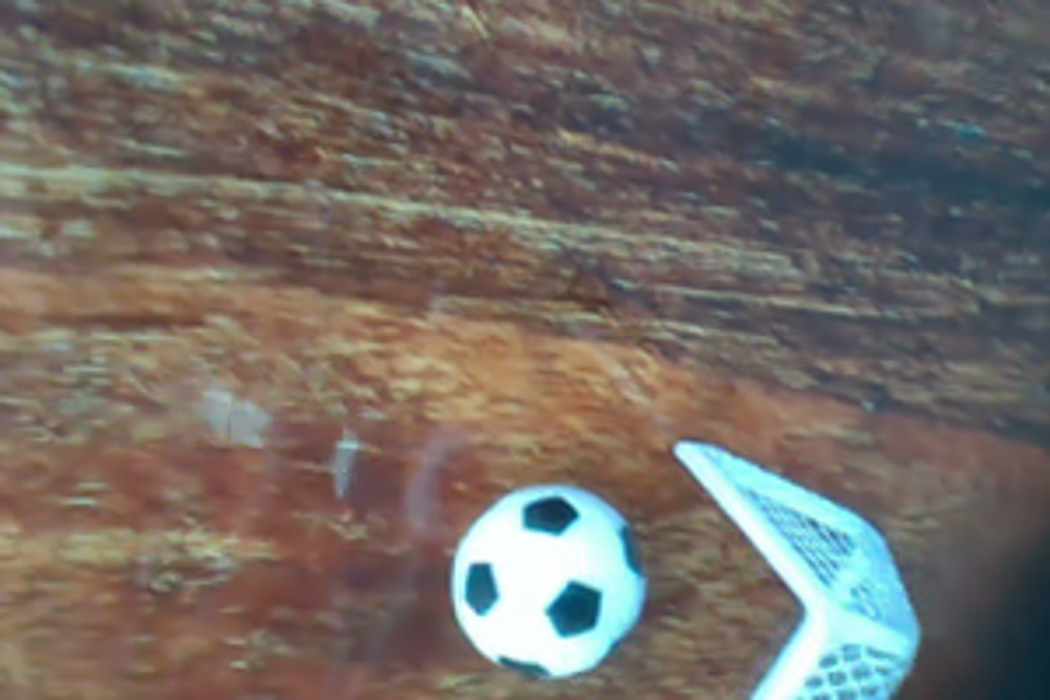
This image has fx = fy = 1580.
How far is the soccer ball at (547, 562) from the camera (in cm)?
28.4
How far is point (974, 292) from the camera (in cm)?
33.8
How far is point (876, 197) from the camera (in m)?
0.32
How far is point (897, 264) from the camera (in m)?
0.33
